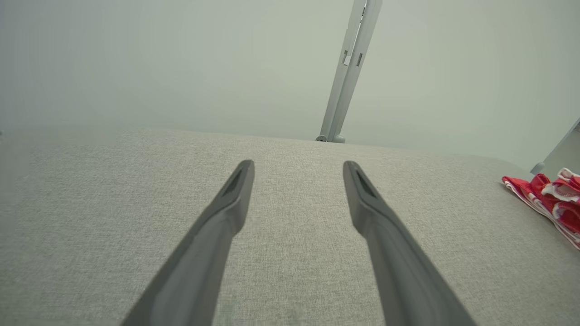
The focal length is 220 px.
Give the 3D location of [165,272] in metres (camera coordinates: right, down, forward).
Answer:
(-0.033, 0.031, 0.057)

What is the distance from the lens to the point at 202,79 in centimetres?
59.6

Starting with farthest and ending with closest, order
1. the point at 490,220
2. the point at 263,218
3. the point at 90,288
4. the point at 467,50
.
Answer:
1. the point at 467,50
2. the point at 490,220
3. the point at 263,218
4. the point at 90,288

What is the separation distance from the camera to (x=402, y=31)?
0.60m

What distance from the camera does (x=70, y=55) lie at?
519 mm

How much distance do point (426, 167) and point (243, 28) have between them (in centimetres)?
51.5

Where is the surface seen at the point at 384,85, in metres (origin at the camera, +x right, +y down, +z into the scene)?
(0.291, -0.216, 0.675)

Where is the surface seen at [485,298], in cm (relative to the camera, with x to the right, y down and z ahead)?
(18.2, 13.3, 19.4)

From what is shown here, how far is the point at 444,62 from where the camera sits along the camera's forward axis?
25.78 inches

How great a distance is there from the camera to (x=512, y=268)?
0.23 metres

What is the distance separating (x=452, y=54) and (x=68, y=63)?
1059 mm

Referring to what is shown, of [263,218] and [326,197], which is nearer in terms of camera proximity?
[263,218]

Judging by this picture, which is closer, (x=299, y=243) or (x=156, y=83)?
(x=299, y=243)

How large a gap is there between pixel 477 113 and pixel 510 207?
59.6 centimetres

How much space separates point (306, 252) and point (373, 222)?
0.15 metres

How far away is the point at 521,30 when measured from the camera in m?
0.62

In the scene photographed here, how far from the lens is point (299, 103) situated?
665mm

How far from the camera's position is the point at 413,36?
1.993 feet

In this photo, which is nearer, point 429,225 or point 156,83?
point 429,225

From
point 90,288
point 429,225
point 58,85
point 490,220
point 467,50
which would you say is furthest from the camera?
point 467,50

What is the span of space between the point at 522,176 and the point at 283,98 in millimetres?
595

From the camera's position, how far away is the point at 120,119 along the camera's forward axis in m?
0.62

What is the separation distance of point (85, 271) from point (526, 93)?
120.0cm
